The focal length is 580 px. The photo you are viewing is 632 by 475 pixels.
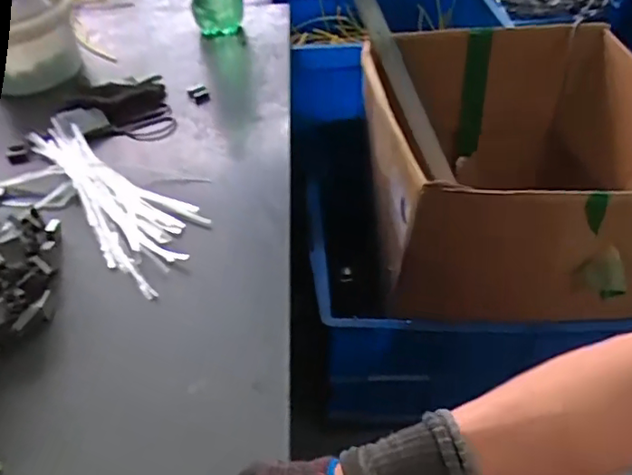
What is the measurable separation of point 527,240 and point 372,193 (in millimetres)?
399

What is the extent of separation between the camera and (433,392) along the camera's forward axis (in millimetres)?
1203

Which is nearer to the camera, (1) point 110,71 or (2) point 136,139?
(2) point 136,139

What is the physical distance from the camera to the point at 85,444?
0.575 m

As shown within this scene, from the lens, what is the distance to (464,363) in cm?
111.2

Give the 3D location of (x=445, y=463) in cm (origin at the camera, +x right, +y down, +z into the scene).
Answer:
(8.9, 15.5, 39.7)

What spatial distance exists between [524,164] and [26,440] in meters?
0.972

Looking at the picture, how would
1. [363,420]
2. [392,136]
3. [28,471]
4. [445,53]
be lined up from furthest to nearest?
1. [363,420]
2. [445,53]
3. [392,136]
4. [28,471]

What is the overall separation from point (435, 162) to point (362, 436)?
68.1 centimetres

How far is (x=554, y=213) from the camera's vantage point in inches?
31.52

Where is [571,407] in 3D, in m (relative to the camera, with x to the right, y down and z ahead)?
(0.176, 0.117, 0.396)

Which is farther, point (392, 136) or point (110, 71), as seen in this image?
point (110, 71)

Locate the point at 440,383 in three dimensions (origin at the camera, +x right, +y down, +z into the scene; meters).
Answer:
(0.255, 0.299, 1.179)

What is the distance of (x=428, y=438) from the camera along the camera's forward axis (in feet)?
1.329

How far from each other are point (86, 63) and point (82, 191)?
1.036 feet

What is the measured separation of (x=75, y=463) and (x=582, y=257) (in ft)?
2.394

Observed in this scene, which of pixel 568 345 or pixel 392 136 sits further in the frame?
pixel 568 345

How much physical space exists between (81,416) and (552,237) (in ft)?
2.163

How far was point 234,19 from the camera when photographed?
98.2 cm

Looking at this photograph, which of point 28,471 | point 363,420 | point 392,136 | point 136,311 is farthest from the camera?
point 363,420

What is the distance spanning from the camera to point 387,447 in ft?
1.328

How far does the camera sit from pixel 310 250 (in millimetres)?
1110

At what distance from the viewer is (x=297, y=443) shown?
136.8 cm
